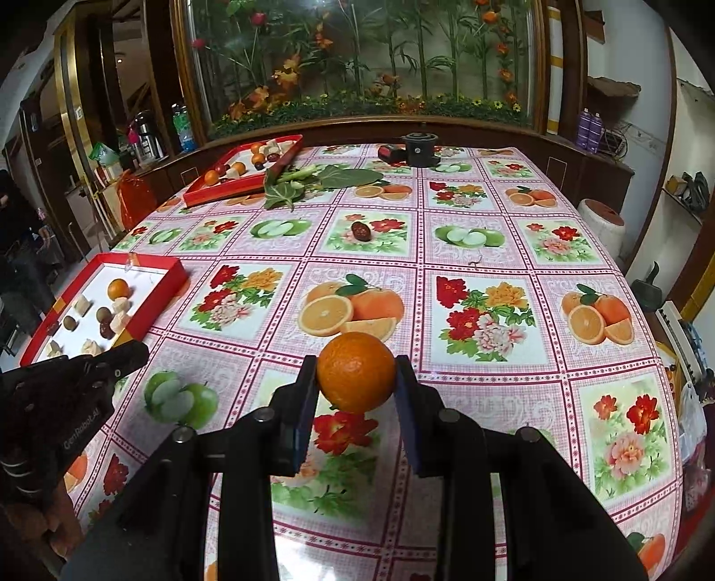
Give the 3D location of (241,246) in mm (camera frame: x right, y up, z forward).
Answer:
(-145, 63, 330)

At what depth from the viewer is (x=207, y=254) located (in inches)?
13.00

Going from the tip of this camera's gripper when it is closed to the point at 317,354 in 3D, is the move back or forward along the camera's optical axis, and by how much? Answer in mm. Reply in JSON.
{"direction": "forward", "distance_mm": 80}

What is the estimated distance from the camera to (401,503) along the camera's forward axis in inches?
4.94

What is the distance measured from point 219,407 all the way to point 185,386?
0.143 ft

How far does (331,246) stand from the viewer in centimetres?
30.9

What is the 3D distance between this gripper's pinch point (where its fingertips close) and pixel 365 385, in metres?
0.032

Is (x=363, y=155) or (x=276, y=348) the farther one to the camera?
(x=363, y=155)

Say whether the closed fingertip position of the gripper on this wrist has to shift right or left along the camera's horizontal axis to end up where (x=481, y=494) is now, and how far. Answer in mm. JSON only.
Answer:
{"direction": "right", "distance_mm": 27}

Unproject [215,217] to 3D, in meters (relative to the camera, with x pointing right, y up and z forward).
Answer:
(-0.236, 0.131, 0.412)

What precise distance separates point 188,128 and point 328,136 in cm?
82.0

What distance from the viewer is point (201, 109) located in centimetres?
109.5

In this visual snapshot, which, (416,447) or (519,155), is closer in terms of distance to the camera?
(416,447)

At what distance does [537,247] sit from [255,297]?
12.50 inches

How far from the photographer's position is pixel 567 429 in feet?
0.433

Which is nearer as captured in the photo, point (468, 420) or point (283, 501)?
point (468, 420)

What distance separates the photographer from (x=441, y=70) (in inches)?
36.64

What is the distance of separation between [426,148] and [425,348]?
412mm

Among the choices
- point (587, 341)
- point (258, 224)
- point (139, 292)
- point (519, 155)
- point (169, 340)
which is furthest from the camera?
point (519, 155)

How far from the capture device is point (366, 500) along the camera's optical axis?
0.423 feet

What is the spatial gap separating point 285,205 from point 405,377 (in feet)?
1.224

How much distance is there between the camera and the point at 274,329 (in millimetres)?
229

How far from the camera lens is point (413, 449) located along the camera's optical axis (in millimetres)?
67

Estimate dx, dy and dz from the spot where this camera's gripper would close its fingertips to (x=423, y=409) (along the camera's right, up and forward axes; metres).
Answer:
(0.020, 0.001, -0.051)

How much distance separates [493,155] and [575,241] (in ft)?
1.098

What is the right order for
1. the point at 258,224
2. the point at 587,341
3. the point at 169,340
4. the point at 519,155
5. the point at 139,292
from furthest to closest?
1. the point at 519,155
2. the point at 258,224
3. the point at 139,292
4. the point at 169,340
5. the point at 587,341

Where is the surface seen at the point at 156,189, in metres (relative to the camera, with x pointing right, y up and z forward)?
(-1.157, 0.616, 1.220)
